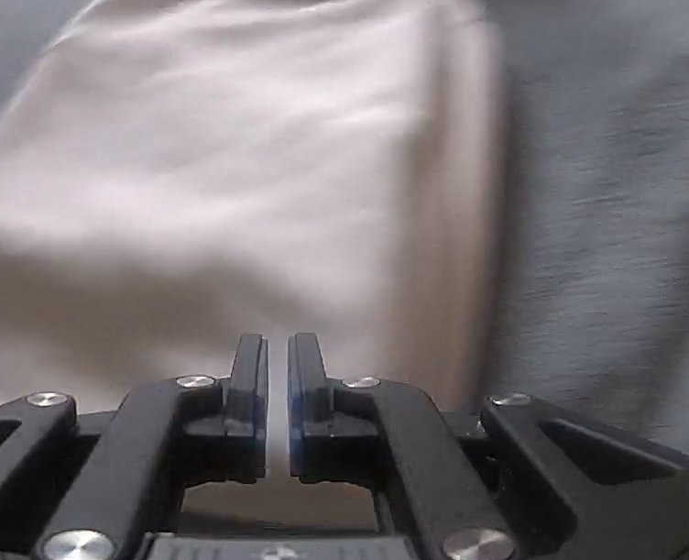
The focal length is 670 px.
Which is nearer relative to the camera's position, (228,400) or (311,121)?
(228,400)

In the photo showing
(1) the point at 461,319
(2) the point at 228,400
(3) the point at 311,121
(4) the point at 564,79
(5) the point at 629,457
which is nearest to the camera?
(5) the point at 629,457

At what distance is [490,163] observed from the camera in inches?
11.16

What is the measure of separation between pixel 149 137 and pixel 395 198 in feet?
0.401

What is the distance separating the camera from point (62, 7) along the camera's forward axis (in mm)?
443

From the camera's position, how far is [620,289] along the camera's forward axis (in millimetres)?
243

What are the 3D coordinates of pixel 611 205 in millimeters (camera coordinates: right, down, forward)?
(112, -28, 270)

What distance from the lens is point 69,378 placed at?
0.765ft

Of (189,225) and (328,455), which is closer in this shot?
(328,455)

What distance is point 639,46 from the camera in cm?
34.0

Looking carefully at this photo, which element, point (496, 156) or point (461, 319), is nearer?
point (461, 319)

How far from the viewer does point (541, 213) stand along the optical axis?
27.2 centimetres

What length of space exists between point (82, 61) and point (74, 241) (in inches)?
5.21

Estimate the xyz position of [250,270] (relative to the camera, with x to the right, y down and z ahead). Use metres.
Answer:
(-0.032, -0.003, 0.232)

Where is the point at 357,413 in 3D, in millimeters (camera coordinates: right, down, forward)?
(2, 20, 99)

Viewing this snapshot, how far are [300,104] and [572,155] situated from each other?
12.3cm

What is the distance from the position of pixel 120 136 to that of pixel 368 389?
240mm

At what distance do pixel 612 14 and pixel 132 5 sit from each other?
0.289 meters

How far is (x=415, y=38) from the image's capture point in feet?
1.017

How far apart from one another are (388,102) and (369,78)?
2.2cm

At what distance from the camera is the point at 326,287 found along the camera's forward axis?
22.2cm

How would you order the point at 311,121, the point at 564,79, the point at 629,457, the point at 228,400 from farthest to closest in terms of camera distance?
the point at 564,79 → the point at 311,121 → the point at 228,400 → the point at 629,457

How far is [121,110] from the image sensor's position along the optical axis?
12.22 inches
